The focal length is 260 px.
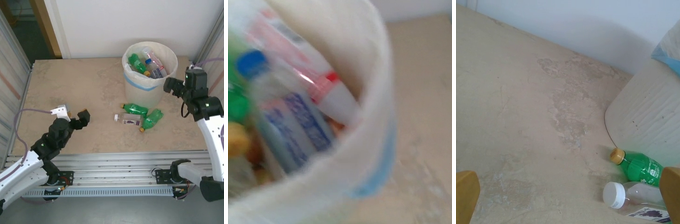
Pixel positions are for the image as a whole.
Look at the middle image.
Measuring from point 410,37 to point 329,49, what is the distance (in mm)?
335

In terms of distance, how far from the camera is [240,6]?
0.304 metres

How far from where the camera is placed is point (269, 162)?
301mm

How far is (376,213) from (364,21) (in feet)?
1.012

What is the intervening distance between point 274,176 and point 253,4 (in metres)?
0.208

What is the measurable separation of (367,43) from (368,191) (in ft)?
0.445

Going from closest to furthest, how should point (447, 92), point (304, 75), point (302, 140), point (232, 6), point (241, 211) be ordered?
point (241, 211)
point (302, 140)
point (304, 75)
point (232, 6)
point (447, 92)

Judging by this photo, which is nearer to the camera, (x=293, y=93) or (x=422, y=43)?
(x=293, y=93)

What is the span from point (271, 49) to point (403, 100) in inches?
12.65

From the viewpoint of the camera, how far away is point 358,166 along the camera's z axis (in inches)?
6.56

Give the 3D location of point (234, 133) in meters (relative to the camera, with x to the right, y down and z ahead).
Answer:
(-0.092, 0.019, 0.217)

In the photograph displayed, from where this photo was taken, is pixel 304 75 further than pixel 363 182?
Yes

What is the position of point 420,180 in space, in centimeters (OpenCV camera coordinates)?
(13.5, 11.5, 43.4)

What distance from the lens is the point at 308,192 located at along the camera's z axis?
0.151m

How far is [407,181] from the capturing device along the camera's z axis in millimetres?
435

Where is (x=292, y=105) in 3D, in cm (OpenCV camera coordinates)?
(-4.6, -0.6, 24.2)

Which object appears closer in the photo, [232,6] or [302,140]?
[302,140]

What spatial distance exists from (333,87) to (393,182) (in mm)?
247

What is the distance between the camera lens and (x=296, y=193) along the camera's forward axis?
0.487 feet

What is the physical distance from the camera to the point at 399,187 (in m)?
0.432

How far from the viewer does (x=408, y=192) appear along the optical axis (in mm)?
426

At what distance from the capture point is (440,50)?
22.48 inches

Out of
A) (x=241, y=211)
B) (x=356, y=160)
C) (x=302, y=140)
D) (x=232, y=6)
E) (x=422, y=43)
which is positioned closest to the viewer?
(x=241, y=211)
